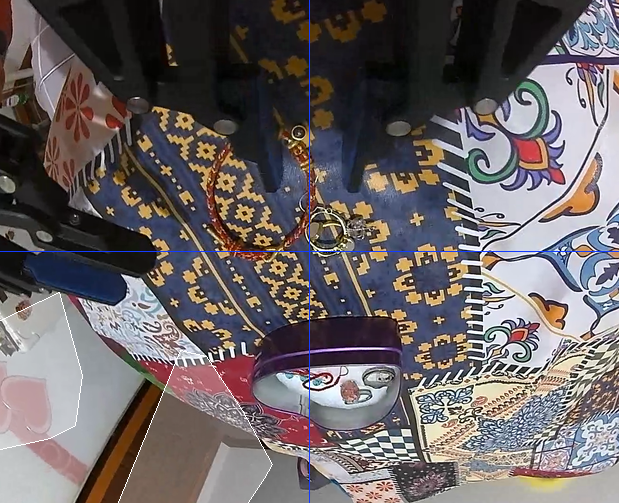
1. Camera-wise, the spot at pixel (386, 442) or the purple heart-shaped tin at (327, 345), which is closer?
purple heart-shaped tin at (327, 345)
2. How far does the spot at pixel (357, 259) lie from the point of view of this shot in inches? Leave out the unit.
5.9
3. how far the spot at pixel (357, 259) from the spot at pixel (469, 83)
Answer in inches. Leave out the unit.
4.1
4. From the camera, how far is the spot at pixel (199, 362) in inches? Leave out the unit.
8.3
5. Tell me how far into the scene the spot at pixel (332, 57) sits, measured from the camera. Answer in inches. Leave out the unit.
3.6
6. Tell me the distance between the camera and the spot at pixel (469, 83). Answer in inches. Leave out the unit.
2.3
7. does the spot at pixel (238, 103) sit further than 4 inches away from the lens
no
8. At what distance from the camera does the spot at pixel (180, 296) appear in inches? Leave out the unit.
6.8
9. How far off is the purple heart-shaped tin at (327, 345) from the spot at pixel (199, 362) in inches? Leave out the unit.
4.6
